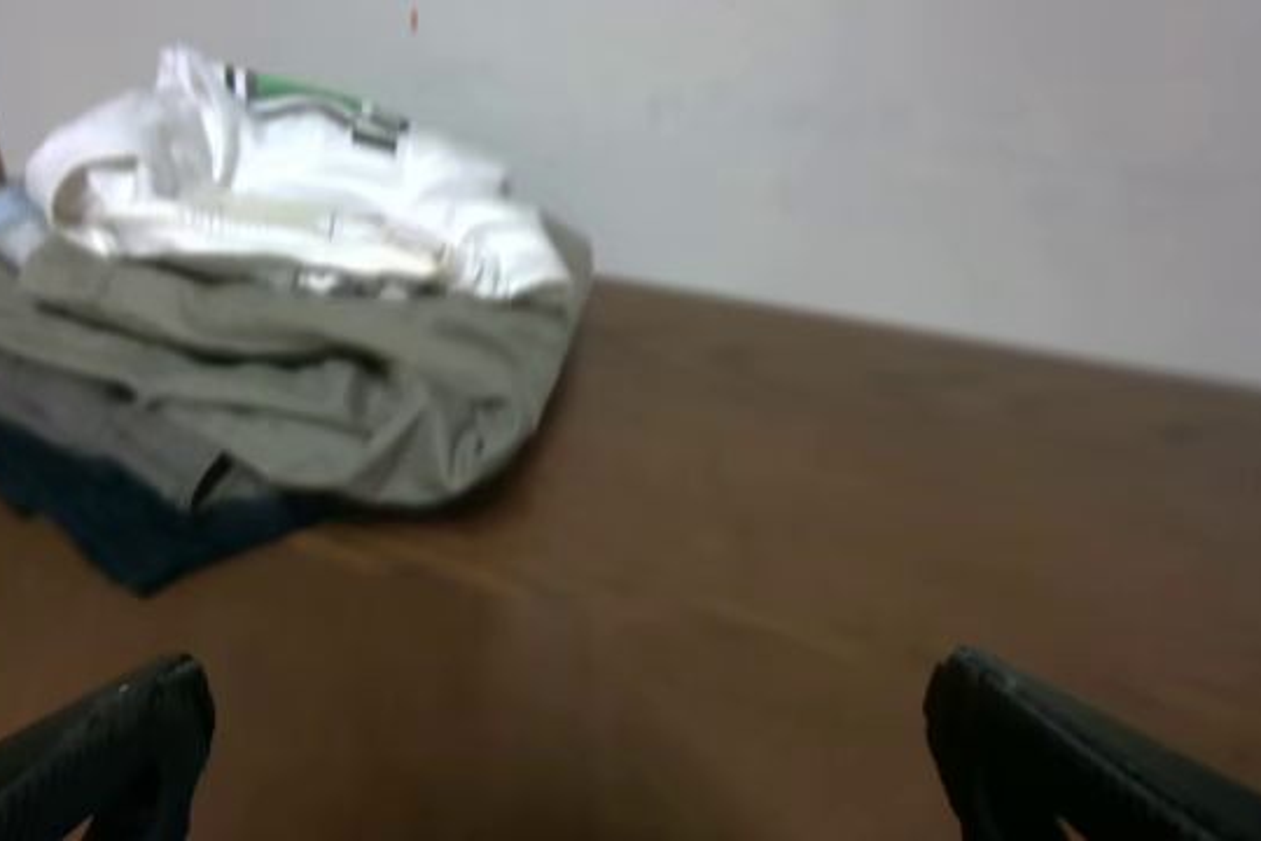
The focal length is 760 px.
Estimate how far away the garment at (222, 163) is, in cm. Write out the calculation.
Physical size: about 21.7 cm
Endpoints: (50, 137), (535, 213)
Size in the image = sqrt((535 - 50)^2 + (213 - 137)^2) = 491 px
Distance = focal length * physical size / size in the image = 760 * 21.7 / 491 = 33.6 cm
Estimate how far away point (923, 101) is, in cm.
51.8
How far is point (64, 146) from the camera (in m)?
0.317
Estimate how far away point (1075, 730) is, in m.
0.072
